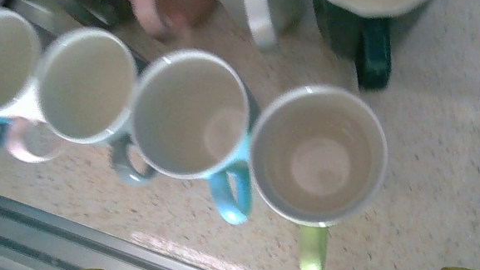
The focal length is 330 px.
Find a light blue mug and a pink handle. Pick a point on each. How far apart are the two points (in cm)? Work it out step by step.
Light blue mug: pixel (195, 112), depth ≈ 30.3 cm
Pink handle: pixel (157, 25), depth ≈ 23.2 cm
Difference in the image plane ≈ 5.3 cm
Depth difference = 30.3 − 23.2 = 7.1 cm
Distance = √(difference in the image plane² + depth difference²) = √(5.3² + 7.1²) = 8.9 cm
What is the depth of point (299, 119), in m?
0.229
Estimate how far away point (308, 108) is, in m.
0.215
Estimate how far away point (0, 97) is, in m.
0.273
